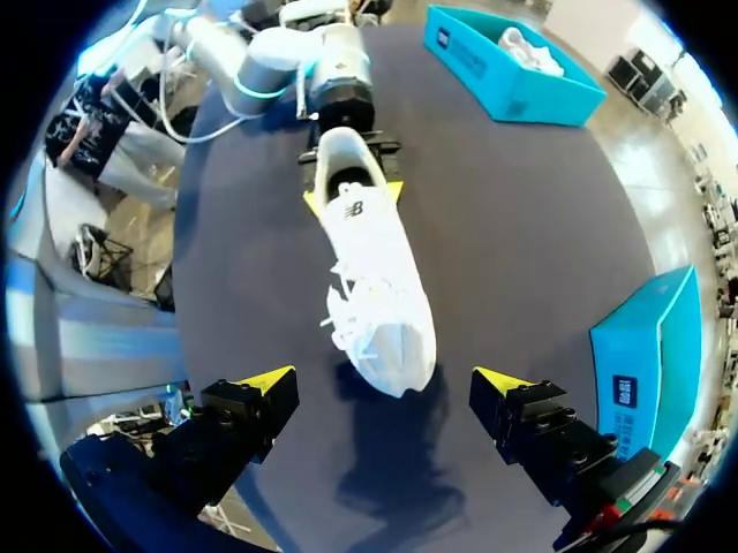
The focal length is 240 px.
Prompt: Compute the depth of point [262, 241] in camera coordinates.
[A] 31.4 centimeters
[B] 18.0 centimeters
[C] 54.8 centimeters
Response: [A] 31.4 centimeters

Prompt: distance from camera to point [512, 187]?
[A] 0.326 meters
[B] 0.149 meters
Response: [A] 0.326 meters

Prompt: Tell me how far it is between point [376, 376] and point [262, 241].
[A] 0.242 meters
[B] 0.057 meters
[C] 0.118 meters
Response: [A] 0.242 meters

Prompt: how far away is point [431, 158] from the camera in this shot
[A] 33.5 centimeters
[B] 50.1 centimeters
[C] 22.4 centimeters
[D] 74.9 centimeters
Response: [A] 33.5 centimeters

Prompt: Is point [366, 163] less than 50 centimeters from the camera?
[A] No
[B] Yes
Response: [B] Yes

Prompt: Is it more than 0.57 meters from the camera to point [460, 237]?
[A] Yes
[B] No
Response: [B] No

